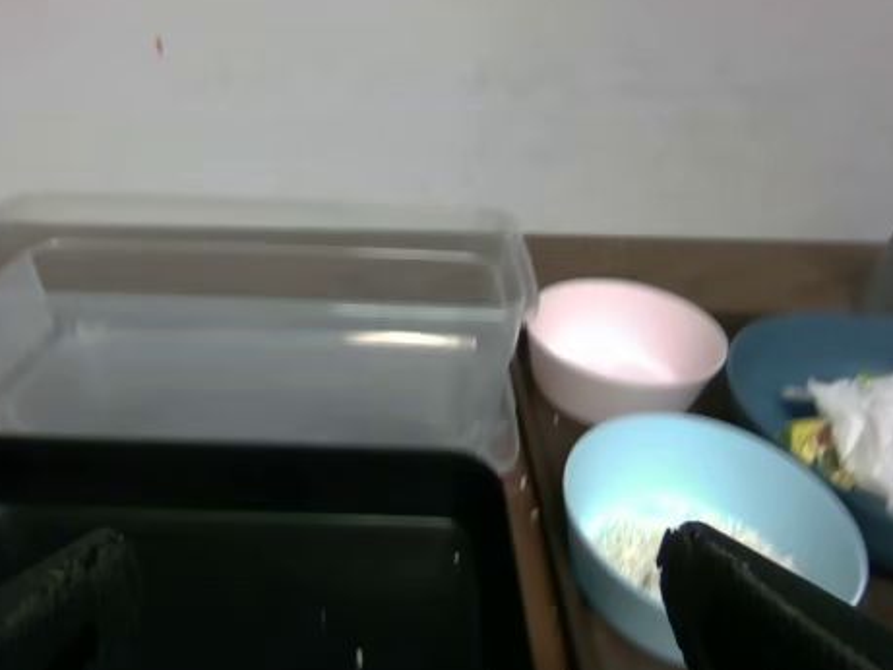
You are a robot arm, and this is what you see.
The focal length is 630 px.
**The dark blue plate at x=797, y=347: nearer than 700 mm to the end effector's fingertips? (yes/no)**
yes

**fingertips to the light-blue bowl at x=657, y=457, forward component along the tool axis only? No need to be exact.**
190 mm

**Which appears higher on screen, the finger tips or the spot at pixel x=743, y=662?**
the finger tips

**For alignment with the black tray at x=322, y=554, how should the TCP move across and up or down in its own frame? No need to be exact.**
left 34 mm / down 154 mm

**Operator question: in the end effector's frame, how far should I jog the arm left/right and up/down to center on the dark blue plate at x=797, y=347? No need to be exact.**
right 264 mm / down 116 mm

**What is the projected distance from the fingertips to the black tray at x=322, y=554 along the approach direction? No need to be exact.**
153 mm

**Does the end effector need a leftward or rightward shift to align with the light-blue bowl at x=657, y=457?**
right

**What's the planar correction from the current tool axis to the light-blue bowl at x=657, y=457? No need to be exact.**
right 135 mm / down 125 mm

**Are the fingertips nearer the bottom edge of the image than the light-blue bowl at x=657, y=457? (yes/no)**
yes

